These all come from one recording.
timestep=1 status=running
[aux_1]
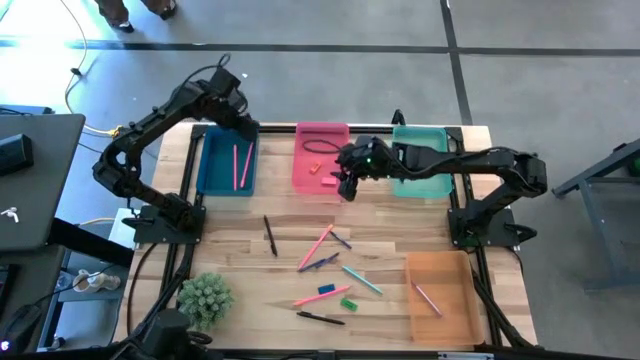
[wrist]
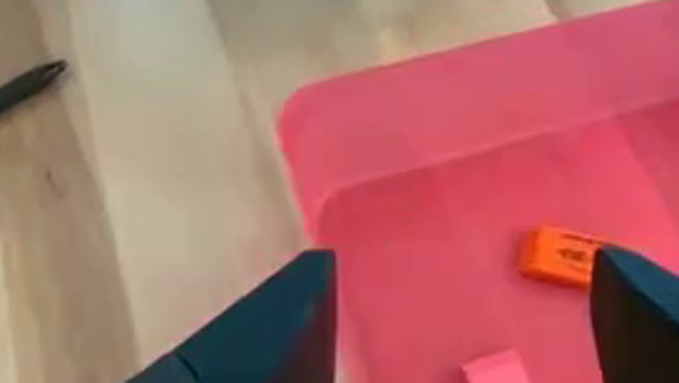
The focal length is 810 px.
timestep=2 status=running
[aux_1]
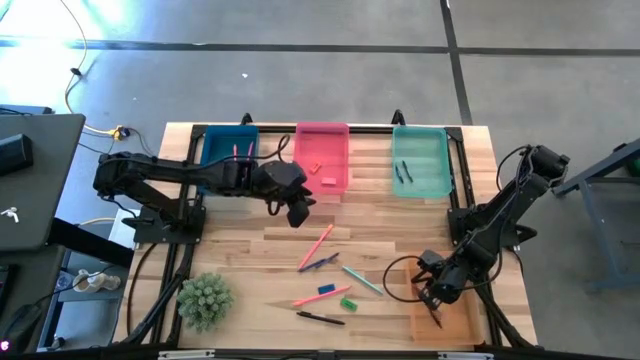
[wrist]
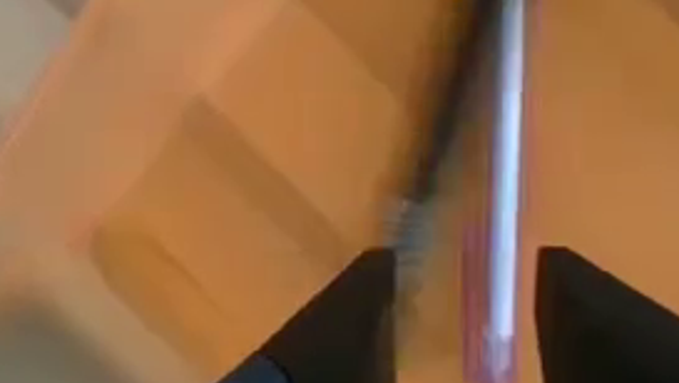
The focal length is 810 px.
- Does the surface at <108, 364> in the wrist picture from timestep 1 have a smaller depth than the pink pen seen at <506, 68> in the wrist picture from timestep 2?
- nope
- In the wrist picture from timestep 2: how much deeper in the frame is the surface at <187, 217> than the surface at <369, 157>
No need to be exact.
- 28 millimetres
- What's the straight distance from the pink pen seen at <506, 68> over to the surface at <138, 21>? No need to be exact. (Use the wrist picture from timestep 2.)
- 84 millimetres
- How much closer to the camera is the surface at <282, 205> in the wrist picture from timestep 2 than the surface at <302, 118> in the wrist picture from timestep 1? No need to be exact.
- 104 millimetres
